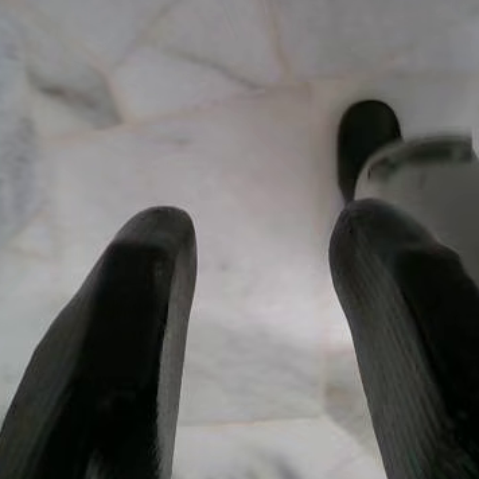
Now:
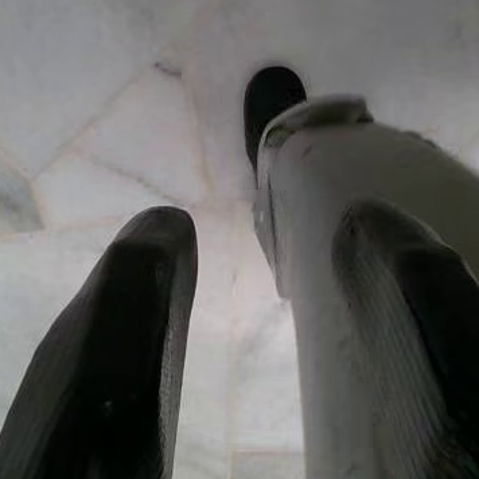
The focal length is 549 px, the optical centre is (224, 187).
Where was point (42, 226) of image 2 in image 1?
[120, 121]
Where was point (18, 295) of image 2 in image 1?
[98, 195]
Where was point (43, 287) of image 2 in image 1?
[123, 185]
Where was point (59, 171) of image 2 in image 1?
[134, 64]
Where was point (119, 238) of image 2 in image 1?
on the gripper
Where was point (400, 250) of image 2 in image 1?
on the gripper
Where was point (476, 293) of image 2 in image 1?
on the gripper
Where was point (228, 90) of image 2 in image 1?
out of view
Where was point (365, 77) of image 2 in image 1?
out of view
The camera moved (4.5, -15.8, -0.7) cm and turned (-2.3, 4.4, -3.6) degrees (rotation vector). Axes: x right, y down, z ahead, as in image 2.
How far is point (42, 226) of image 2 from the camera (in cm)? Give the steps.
Match in image 1: (120, 121)
Lens distortion: small
Corrected for the turn = (120, 121) rotated by (2.3, -4.4, 3.6) degrees = (80, 89)
Shift in y = 89 − 226 = -137 px
Pixels from centre = 89 − 187 = -98 px
Depth = (focal length × move down − pixels from centre × move ahead) / shift = (549 × (-15.8) − (-98) × (-0.7)) / (-137) = (-8674.2 − 68.6) / (-137) = -8742.8 / (-137) = 63.8 cm
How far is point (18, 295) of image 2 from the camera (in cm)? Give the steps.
Match in image 1: (98, 195)
Lens distortion: small
Corrected for the turn = (98, 195) rotated by (2.3, -4.4, 3.6) degrees = (53, 163)
Shift in y = 163 − 295 = -132 px
Pixels from centre = 163 − 187 = -24 px
Depth = (focal length × move down − pixels from centre × move ahead) / shift = (549 × (-15.8) − (-24) × (-0.7)) / (-132) = (-8674.2 − 16.8) / (-132) = -8691 / (-132) = 65.8 cm
